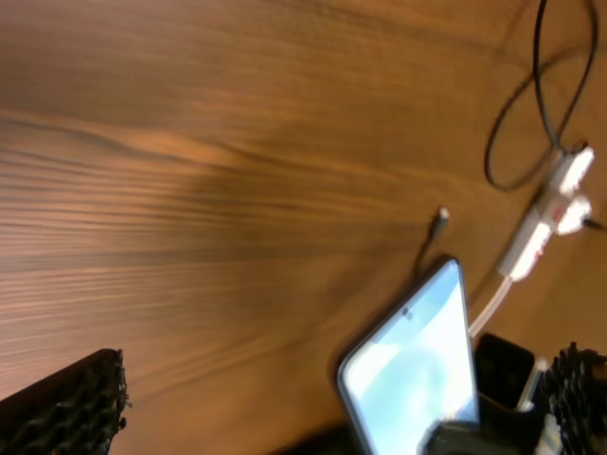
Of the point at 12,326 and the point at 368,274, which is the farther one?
the point at 368,274

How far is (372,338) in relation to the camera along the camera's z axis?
0.15 meters

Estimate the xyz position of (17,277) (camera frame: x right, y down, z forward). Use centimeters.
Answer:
(-14.1, 2.5, 21.0)

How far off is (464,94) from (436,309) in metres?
0.23

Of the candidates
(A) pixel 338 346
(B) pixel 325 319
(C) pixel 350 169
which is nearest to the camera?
(C) pixel 350 169

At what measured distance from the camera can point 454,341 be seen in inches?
7.19

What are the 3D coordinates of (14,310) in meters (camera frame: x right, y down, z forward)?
(-0.149, 0.043, 0.219)

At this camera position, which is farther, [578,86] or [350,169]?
[578,86]

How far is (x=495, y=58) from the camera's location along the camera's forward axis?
0.34m

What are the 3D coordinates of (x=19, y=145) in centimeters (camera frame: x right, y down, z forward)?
(-12.1, -3.5, 18.2)

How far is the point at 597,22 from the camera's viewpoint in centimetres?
40.2

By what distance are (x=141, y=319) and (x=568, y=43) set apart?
45.5 cm

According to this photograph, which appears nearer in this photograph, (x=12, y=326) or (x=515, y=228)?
(x=12, y=326)

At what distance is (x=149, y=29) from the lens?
0.19 meters

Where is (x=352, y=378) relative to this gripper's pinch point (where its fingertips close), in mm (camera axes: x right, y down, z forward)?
(13, 21, 53)

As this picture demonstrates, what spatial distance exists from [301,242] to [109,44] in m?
0.18

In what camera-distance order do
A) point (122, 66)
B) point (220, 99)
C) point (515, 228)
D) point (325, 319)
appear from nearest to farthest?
point (122, 66) → point (220, 99) → point (325, 319) → point (515, 228)

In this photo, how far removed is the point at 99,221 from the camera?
0.720 ft

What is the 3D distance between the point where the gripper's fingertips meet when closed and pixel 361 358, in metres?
0.06

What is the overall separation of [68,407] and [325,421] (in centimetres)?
50.6

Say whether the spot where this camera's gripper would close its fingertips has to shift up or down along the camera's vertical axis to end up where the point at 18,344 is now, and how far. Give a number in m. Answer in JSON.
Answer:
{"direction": "down", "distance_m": 0.030}

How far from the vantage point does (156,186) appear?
0.23 meters

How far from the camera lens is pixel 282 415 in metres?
0.45

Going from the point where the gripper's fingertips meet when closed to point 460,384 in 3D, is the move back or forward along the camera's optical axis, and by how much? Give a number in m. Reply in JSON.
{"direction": "forward", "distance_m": 0.100}

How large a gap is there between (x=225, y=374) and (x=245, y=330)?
0.159 feet

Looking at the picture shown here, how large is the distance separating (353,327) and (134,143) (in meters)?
0.30

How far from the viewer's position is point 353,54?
10.00 inches
